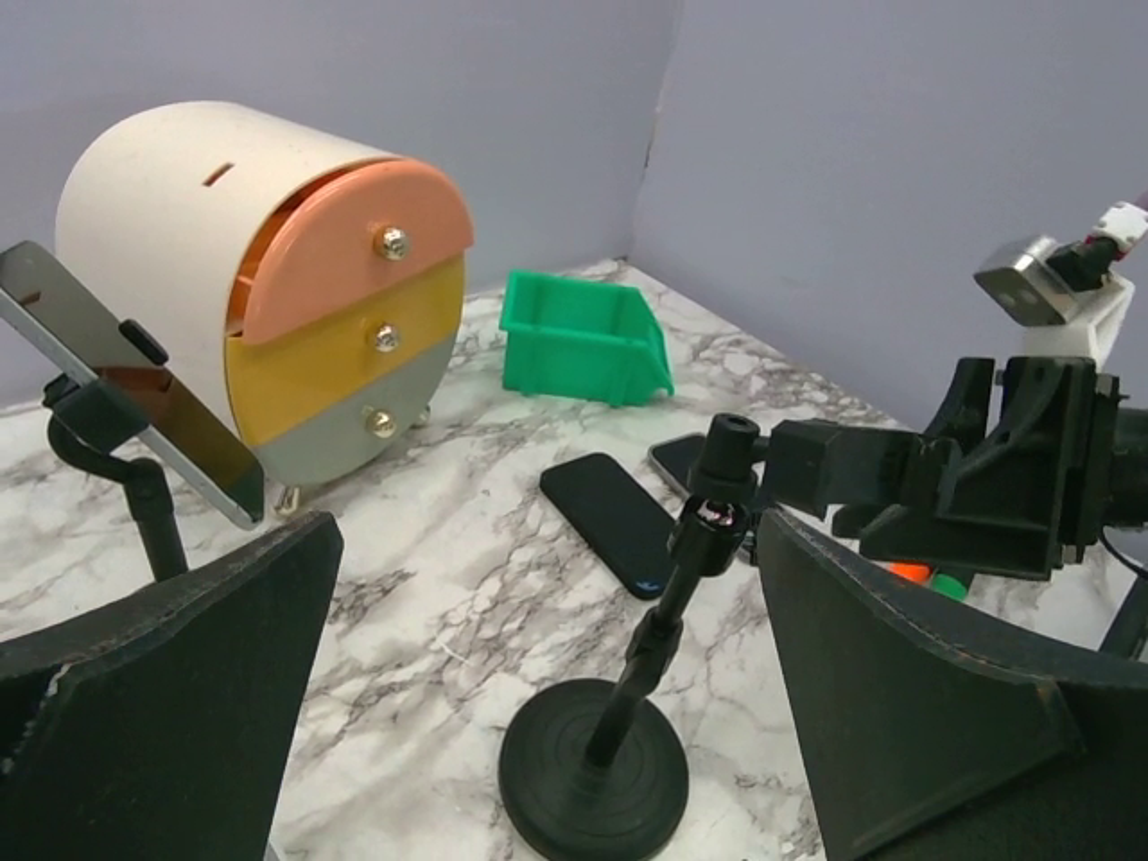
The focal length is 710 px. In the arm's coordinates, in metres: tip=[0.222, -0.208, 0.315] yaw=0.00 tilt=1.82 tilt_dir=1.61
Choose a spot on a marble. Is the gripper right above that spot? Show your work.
Marble: pixel (472, 601)
Going straight down, the gripper lands: below the picture
Error right in the picture ≈ -0.025 m
Error up in the picture ≈ 0.230 m
Picture right, in the arm's axes = (cos(yaw), sin(yaw)) = (cos(0.00), sin(0.00)) = (1.000, 0.000)
Picture up, in the arm's axes = (-sin(yaw), cos(yaw)) = (0.000, 1.000)
Move = error right × picture right + error up × picture up = -0.025 × (1.000, 0.000) + 0.230 × (0.000, 1.000) = (-0.025, 0.230) m
Target = tip + move = (0.222, -0.208) + (-0.025, 0.230) = (0.197, 0.022) m
Length of the move = √((-0.025)² + 0.230²) = 0.231 m
Lined up (within 0.02 m)? 0.231 ≥ 0.02, so no
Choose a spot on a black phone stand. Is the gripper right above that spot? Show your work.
Black phone stand: pixel (94, 420)
Going straight down, the gripper lands: below the picture
Error right in the picture ≈ -0.174 m
Error up in the picture ≈ 0.115 m
Picture right, in the arm's axes = (cos(yaw), sin(yaw)) = (cos(0.00), sin(0.00)) = (1.000, 0.000)
Picture up, in the arm's axes = (-sin(yaw), cos(yaw)) = (0.000, 1.000)
Move = error right × picture right + error up × picture up = -0.174 × (1.000, 0.000) + 0.115 × (0.000, 1.000) = (-0.174, 0.115) m
Target = tip + move = (0.222, -0.208) + (-0.174, 0.115) = (0.048, -0.093) m
Length of the move = √((-0.174)² + 0.115²) = 0.209 m
Lined up (within 0.02 m)? 0.209 ≥ 0.02, so no
